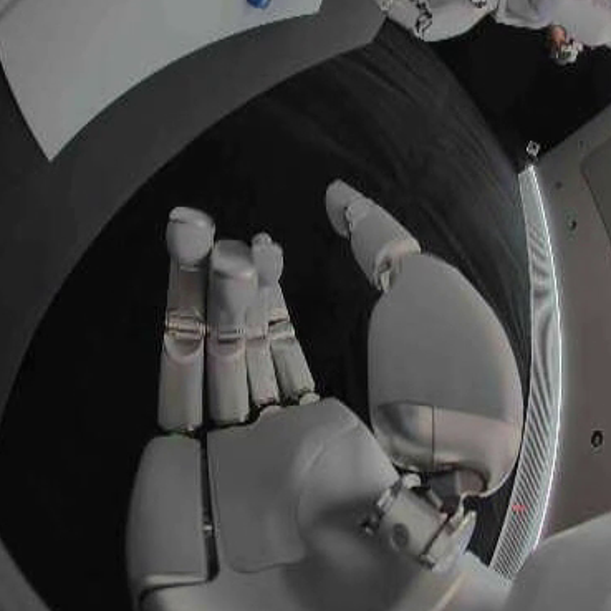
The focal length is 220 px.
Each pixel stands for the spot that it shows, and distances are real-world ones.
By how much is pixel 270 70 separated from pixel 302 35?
80 mm

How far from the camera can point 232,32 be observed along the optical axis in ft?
0.550

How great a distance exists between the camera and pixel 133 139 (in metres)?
0.168

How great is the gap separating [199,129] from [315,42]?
0.284 meters

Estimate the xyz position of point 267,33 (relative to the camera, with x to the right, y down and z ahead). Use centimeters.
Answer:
(-6.0, -29.8, 21.2)

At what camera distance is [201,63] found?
0.173m

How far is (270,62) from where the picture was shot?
0.269m

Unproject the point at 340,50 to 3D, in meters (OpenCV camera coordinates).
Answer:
(0.082, -0.520, 0.412)

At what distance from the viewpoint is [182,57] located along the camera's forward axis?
0.478ft

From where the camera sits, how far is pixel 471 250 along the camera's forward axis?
0.982 metres

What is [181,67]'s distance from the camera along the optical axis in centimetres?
15.4

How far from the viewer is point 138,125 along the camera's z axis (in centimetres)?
16.1

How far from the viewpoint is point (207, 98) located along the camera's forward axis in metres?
0.225

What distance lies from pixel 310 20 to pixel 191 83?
0.795 ft

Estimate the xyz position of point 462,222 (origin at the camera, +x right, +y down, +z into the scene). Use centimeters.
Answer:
(85.2, -34.0, 98.2)
